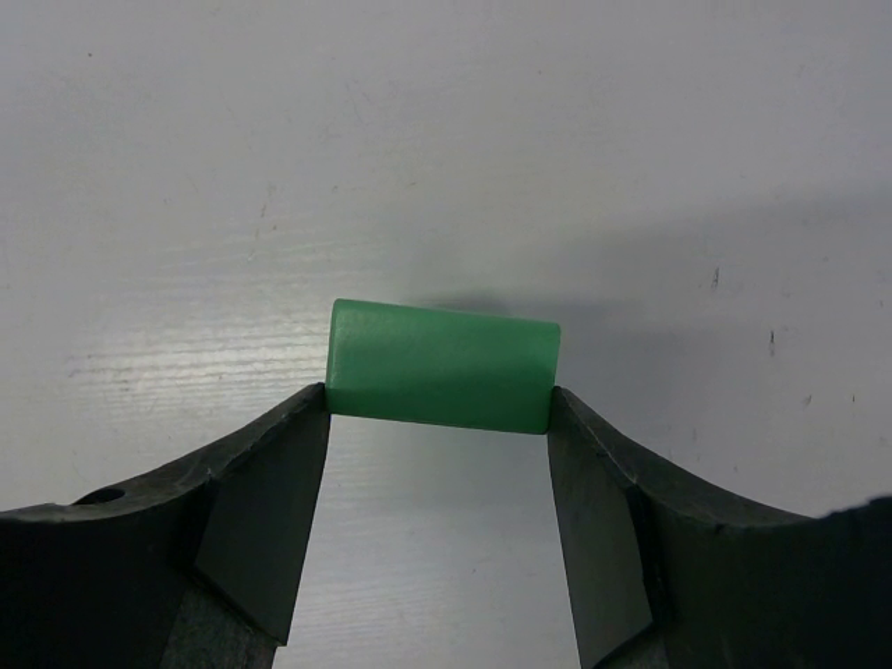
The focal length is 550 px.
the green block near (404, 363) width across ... 0.029 m.
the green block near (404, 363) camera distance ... 0.141 m.
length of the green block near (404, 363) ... 0.058 m.
